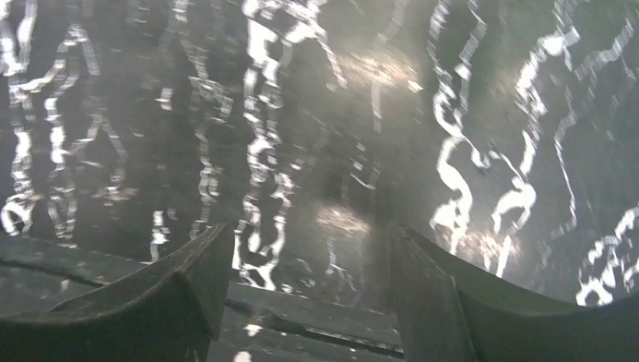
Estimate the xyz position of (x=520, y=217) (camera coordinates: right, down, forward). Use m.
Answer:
(0.135, 0.024, 0.269)

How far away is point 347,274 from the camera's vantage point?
0.293 metres

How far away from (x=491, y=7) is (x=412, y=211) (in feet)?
0.468

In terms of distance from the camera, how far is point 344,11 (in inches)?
10.73

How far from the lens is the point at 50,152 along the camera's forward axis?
1.062ft

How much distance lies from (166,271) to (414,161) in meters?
0.210

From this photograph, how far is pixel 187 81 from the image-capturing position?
29.7 cm

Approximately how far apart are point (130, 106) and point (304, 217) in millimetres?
160

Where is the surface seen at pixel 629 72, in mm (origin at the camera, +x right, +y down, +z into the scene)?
(193, -67, 248)

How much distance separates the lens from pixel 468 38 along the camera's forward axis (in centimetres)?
26.1

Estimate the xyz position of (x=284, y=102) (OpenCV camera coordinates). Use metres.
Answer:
(-0.025, -0.056, 0.286)

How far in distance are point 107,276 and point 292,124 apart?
204 millimetres

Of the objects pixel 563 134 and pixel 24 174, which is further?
pixel 24 174

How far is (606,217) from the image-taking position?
260 millimetres

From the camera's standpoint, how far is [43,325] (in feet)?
0.147

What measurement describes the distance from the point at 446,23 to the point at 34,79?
321mm

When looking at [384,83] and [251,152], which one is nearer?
[384,83]

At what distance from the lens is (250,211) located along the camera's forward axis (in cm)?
30.0

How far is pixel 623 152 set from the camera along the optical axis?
254 mm

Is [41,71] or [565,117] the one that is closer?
[565,117]

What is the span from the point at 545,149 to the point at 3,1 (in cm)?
42.4
